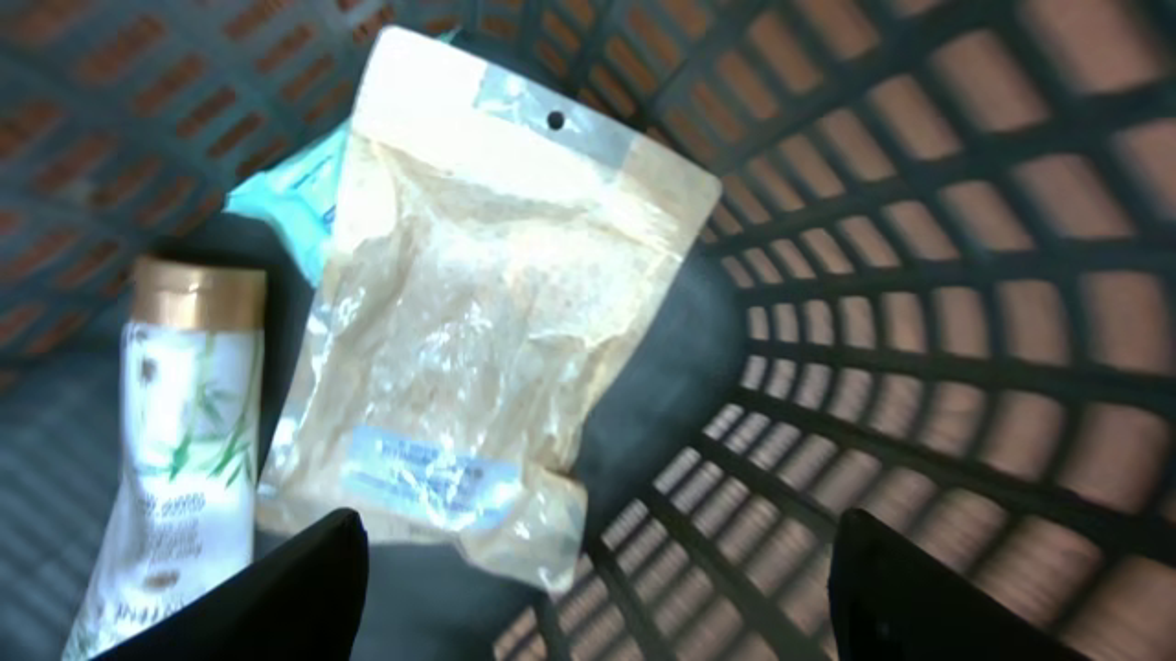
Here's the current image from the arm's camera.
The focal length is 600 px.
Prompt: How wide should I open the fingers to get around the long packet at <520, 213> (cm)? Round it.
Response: Best guess: 14 cm.

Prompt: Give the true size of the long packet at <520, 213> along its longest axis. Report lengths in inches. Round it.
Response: Roughly 8 in at its longest.

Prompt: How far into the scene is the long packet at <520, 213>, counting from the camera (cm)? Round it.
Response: Roughly 27 cm.

